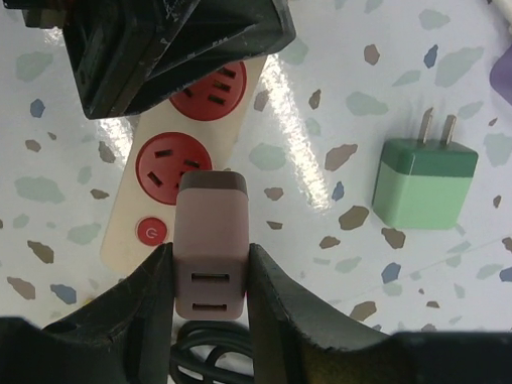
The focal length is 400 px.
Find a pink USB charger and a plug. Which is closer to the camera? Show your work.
Pink USB charger: at (212, 210), depth ≈ 13.7 cm
Plug: at (424, 176), depth ≈ 20.1 cm
Depths: 13.7 < 20.1
Closer: pink USB charger
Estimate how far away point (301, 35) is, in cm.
19.8
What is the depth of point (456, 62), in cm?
20.5
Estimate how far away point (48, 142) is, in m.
0.215
